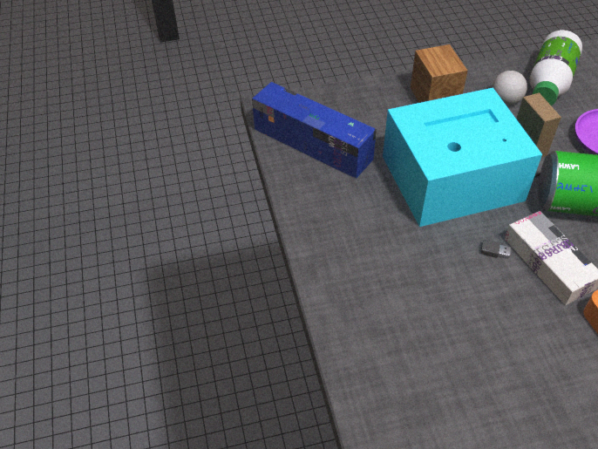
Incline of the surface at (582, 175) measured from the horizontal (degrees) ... 29
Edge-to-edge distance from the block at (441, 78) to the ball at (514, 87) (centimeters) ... 4.2
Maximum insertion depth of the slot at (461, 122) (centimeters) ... 0.6
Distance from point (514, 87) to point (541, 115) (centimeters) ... 8.8
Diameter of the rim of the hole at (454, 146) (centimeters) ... 1.5
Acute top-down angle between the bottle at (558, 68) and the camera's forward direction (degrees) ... 26
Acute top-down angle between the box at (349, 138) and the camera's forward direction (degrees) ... 54
